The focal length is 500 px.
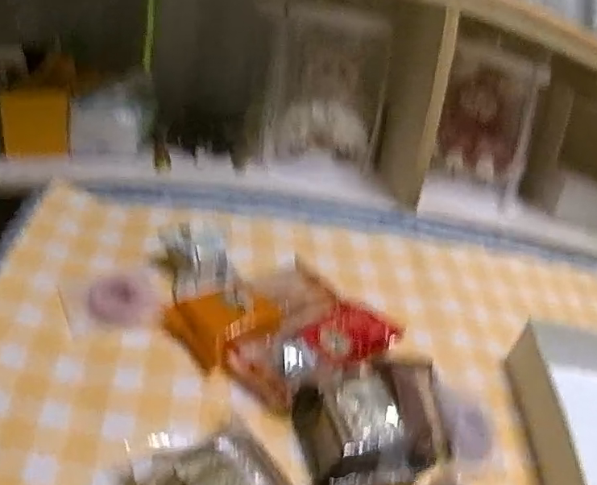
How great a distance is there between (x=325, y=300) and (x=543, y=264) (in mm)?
354

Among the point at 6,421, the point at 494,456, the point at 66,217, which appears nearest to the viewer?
the point at 6,421

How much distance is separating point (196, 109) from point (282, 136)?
207 mm

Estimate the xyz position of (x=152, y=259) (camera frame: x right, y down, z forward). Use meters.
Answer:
(-0.128, 0.014, 0.440)

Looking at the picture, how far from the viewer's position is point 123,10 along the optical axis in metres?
0.666

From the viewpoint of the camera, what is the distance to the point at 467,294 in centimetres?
52.3

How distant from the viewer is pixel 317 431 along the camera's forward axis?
0.322 m

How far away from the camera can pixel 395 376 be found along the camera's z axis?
359 millimetres

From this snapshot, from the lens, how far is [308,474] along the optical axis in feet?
1.043

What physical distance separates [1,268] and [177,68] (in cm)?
45.5

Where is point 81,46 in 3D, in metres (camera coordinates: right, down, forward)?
(-0.298, -0.305, 0.678)

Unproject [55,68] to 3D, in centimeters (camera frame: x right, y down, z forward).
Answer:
(-31.2, -25.3, 62.2)

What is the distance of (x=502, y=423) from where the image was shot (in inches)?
15.19

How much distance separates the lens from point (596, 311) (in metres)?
0.572

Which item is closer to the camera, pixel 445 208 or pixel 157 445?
pixel 157 445

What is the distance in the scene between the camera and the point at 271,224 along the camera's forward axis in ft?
1.732

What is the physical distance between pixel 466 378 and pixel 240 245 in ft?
0.797

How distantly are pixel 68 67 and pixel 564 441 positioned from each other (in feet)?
2.353

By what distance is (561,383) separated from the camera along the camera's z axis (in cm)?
45.1

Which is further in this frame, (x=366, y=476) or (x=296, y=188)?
(x=296, y=188)

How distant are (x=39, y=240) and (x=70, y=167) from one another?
0.183 meters

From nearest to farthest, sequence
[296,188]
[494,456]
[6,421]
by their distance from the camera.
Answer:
[6,421] → [494,456] → [296,188]
